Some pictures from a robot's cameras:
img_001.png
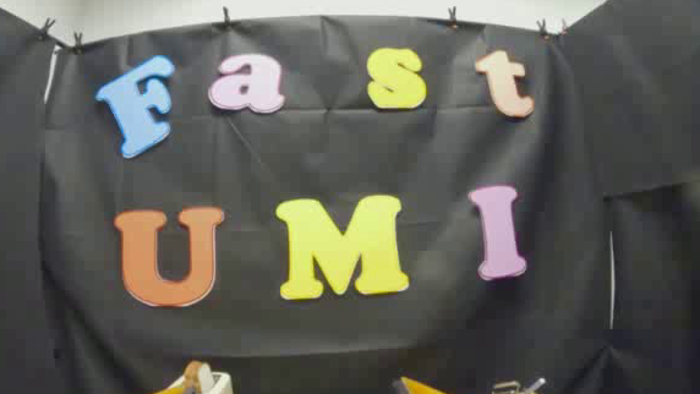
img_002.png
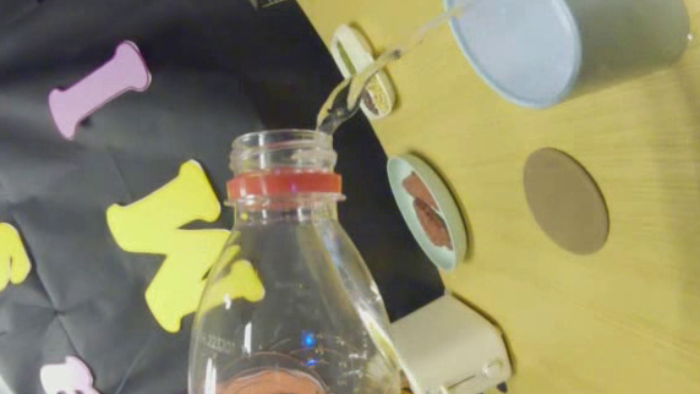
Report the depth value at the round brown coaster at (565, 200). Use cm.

30.3 cm.

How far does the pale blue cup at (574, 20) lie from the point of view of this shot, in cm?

9.8 cm.

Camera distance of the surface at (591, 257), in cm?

29.4 cm.

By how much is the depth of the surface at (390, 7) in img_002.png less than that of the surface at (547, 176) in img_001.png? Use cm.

80.8 cm.

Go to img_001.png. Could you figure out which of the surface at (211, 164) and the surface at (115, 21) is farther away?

The surface at (115, 21).

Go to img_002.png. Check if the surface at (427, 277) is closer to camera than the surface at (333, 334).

Nope.

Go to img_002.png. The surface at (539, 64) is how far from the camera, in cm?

12.8 cm.

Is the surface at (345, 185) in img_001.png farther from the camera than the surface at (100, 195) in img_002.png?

Yep.

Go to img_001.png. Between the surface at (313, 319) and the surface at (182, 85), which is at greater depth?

The surface at (182, 85).

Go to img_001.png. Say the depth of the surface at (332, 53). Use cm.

126.7 cm.

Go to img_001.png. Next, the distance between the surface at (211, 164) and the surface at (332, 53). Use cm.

58.3 cm.

